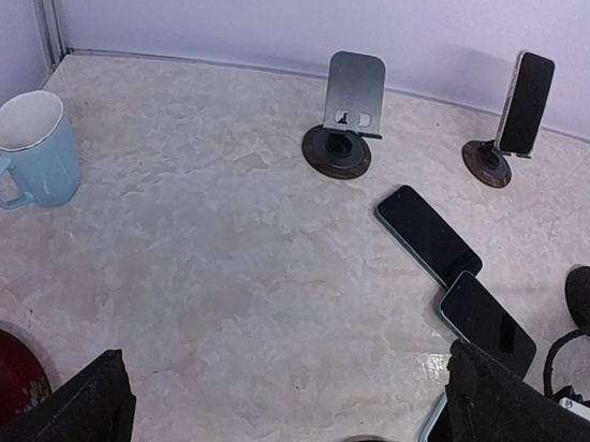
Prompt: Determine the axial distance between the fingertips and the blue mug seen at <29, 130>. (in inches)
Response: Roughly 10.7 inches

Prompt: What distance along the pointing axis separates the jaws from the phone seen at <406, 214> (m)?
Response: Roughly 0.319 metres

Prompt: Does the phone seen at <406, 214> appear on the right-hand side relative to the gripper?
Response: Yes

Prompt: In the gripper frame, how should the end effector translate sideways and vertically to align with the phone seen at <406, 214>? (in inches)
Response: Right 5.8 inches, down 5.5 inches

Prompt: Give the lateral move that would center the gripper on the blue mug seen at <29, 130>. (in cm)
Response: Left 27.4 centimetres

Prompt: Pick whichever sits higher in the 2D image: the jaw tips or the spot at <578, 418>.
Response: The jaw tips

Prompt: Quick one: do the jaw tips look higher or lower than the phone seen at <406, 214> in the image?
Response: Lower

